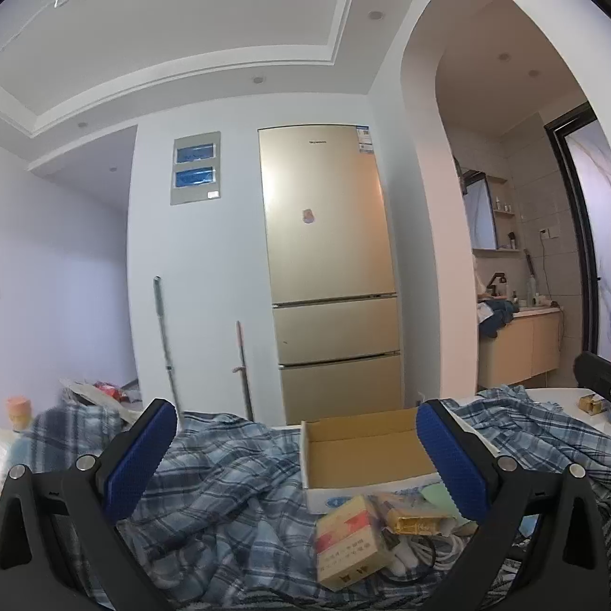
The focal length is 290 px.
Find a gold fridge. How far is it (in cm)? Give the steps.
Pixel: (326, 232)
Edges: (270, 277), (391, 263)
Apparent span = sqrt((391 - 270)**2 + (277 - 263)**2) = 122 px
Physical span ~ 51.1 cm
Distance = focal length * physical span / apparent span = 290 * 51.1 / 122 = 121.5 cm
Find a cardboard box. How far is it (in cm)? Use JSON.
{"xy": [350, 546], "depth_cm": 17.4}
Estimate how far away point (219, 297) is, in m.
1.646
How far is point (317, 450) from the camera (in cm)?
41.5
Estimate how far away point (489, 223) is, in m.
1.711
